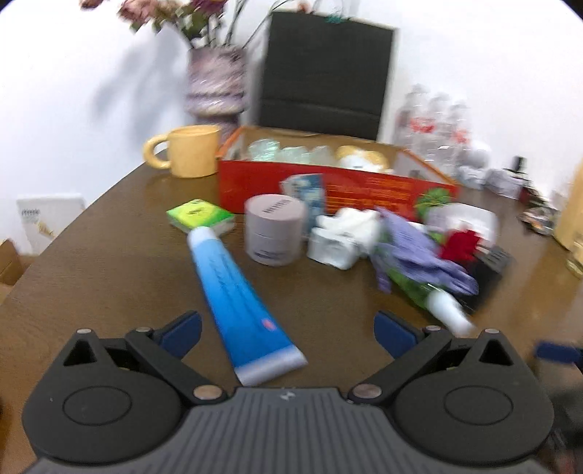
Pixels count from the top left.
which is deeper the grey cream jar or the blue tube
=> The grey cream jar.
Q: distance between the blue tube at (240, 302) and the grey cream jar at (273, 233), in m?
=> ~0.073 m.
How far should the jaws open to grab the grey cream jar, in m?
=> ~0.054 m.
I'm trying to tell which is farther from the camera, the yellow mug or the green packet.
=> The yellow mug.
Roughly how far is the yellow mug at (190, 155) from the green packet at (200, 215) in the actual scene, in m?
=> ~0.179 m.
